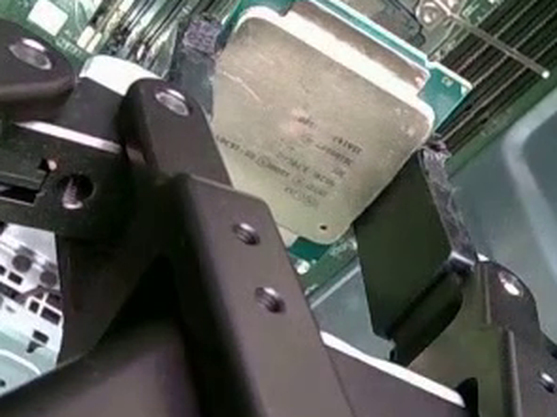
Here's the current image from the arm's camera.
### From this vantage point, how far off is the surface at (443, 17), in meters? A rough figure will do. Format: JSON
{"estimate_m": 0.31}

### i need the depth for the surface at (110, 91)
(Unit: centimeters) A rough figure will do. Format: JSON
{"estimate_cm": 12}

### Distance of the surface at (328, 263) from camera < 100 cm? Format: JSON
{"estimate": true}

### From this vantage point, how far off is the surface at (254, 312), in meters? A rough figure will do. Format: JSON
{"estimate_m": 0.08}

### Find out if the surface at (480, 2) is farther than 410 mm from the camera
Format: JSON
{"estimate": false}

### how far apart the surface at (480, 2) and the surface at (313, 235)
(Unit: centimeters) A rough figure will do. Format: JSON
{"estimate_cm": 18}

